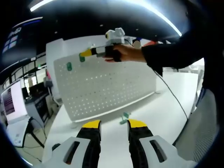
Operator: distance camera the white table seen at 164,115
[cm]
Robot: roughly 29.3 cm
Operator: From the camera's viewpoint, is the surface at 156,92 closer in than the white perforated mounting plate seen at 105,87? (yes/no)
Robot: no
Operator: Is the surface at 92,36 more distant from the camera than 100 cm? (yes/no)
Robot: yes
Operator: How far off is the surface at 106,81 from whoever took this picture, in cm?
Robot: roughly 41.0 cm
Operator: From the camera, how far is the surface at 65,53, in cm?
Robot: roughly 219.5 cm
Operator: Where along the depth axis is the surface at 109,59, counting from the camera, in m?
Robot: roughly 0.334 m
